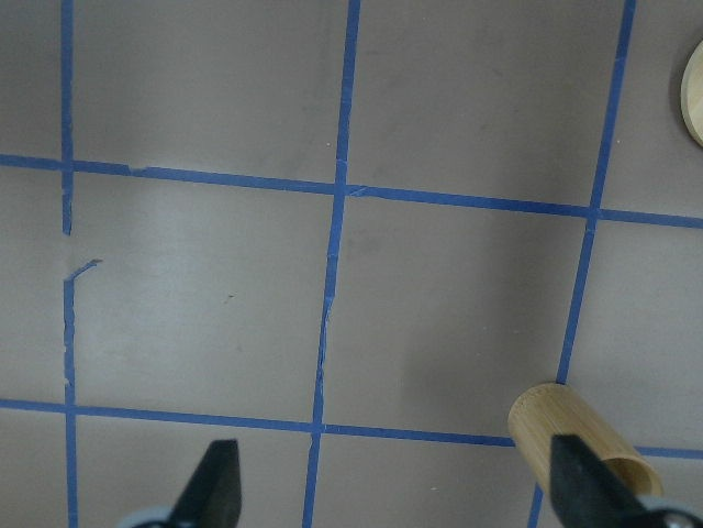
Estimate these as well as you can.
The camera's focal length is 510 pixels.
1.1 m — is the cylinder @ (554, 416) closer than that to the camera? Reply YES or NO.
YES.
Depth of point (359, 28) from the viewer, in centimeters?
43.9 cm.
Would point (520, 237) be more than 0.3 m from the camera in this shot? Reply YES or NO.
YES.
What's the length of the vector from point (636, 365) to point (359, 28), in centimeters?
41.8 cm.
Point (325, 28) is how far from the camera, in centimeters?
43.8 cm.
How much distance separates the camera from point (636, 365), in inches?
20.1 in.
